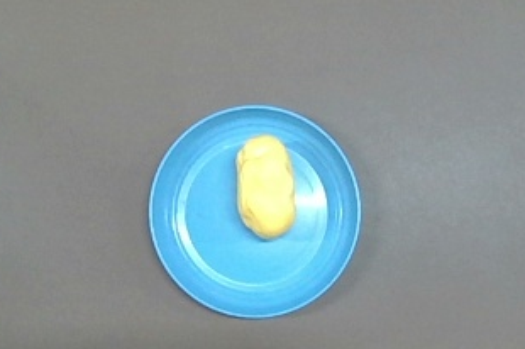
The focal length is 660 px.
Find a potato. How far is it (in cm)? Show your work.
Pixel: (263, 188)
Edge pixels: (264, 136), (268, 237)
Apparent span = √((268 - 264)² + (237 - 136)²) = 101 px
Actual span ≈ 9.2 cm
Distance = focal length · actual span / apparent span = 660 · 9.2 / 101 = 60.1 cm
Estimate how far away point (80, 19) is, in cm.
62.6
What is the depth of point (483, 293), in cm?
63.5
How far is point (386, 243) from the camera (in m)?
0.634
